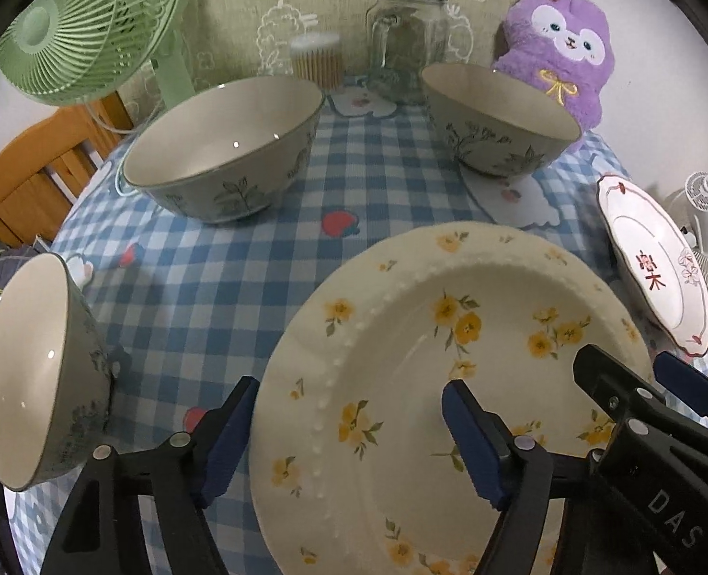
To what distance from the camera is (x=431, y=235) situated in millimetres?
134

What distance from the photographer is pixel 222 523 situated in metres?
0.096

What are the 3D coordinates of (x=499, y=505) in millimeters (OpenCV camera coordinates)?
(39, 57, 55)

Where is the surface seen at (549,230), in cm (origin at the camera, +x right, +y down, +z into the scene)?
(14.4, -4.4, 18.0)

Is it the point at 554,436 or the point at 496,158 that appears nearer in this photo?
the point at 554,436

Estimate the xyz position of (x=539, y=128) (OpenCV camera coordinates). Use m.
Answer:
(0.149, -0.131, 0.178)

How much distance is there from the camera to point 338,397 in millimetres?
104

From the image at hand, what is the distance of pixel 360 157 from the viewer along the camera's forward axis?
21.5cm

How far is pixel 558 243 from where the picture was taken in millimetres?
174

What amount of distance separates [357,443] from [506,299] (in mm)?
98

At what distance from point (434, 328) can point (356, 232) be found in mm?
79

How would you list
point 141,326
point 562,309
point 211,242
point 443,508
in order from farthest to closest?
point 211,242 > point 141,326 > point 562,309 > point 443,508

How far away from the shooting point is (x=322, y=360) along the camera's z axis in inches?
4.17

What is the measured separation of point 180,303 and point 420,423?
148mm

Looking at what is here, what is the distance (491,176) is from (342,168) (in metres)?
0.118

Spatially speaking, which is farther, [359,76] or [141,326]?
[359,76]

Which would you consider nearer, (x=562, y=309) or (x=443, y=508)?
(x=443, y=508)

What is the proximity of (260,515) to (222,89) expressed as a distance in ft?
0.824

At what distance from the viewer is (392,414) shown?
0.115 metres

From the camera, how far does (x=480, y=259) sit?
0.132 meters

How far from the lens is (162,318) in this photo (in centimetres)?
15.0

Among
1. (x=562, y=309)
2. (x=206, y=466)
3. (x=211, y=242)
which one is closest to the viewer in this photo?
(x=206, y=466)

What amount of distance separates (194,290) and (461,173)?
208 millimetres
